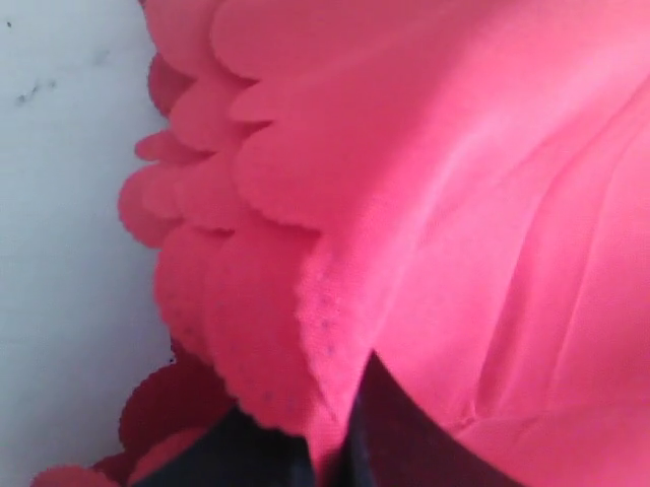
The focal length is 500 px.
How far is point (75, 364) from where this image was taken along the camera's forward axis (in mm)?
186

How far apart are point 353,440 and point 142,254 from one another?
141mm

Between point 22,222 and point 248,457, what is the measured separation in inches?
5.82

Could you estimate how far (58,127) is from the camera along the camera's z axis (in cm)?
17.4

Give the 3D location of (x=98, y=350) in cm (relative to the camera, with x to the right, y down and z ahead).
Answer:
(-8.4, 4.8, 18.8)

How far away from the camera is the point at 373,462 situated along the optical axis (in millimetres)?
63

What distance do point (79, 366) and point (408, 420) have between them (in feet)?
0.506

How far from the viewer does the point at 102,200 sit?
0.597 ft

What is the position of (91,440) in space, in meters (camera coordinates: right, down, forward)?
(-0.088, 0.084, 0.193)

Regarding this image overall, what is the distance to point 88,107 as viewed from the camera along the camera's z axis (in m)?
0.176

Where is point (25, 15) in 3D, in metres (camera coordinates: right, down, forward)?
(-0.098, -0.068, 0.166)

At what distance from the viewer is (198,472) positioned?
6.0cm

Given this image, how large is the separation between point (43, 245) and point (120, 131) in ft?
0.158

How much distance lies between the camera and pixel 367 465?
0.205ft

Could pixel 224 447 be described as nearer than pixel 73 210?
Yes

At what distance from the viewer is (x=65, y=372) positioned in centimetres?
18.6

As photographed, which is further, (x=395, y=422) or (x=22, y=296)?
(x=22, y=296)

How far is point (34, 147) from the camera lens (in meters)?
0.172

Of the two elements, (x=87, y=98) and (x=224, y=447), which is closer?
(x=224, y=447)

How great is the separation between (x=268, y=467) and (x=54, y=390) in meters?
0.158
